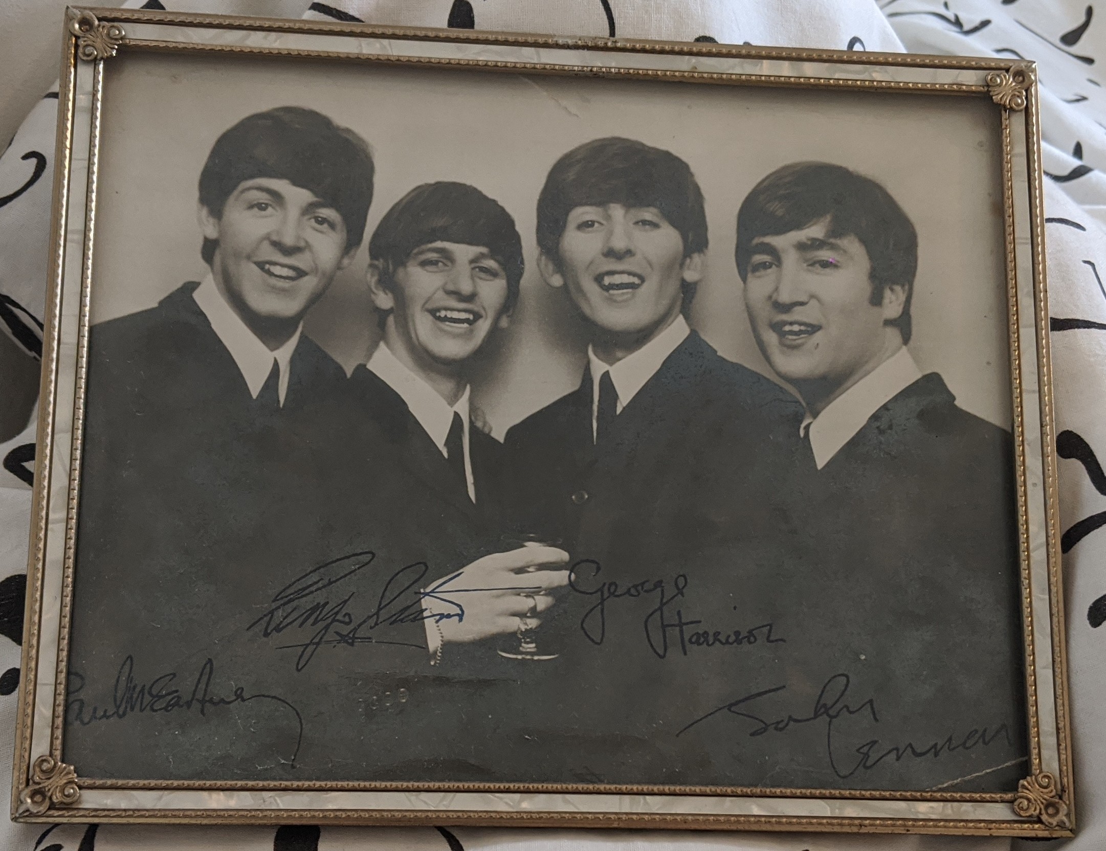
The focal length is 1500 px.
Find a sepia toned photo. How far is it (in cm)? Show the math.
Position in the image: (545, 439)
Endpoints: (81, 408), (1041, 470)
Apparent span = √((1041 - 81)² + (470 - 408)²) = 962 px
Physical span ≈ 25.2 cm
Depth = focal length × physical span / apparent span = 1500 × 25.2 / 962 = 39.3 cm
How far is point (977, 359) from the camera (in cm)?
40.5
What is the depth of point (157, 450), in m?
0.385
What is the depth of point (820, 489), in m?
0.395
